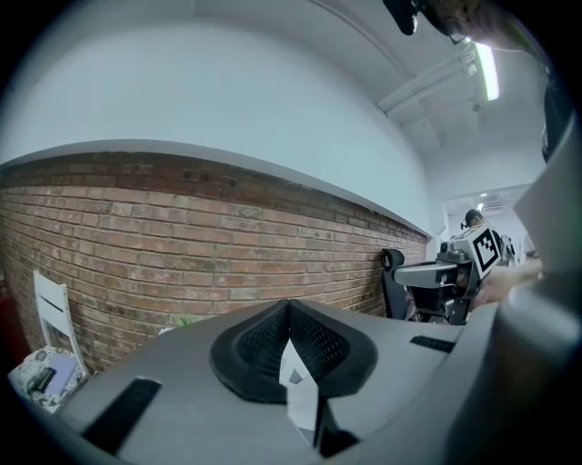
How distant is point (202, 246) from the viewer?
1.555 ft

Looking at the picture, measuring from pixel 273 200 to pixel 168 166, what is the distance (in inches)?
18.75

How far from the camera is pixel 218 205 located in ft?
1.676

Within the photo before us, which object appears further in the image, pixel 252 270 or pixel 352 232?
pixel 352 232

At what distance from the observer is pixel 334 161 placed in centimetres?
62.4

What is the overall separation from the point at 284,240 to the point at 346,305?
2.006ft

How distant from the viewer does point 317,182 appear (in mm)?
594

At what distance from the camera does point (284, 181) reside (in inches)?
25.50

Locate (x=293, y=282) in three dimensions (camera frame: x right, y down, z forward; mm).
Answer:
(26, 242, 635)

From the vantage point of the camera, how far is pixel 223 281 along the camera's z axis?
0.498 meters

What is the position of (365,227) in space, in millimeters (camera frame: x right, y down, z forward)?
(561, -38, 917)

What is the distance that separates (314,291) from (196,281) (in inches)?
21.81

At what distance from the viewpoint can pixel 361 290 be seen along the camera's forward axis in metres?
0.864

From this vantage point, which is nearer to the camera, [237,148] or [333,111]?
[237,148]

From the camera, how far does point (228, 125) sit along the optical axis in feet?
1.319

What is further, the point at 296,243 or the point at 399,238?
the point at 399,238

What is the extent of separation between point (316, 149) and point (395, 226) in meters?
1.164

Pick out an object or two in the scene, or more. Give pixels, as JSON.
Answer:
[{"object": "towel", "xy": [296, 377]}]
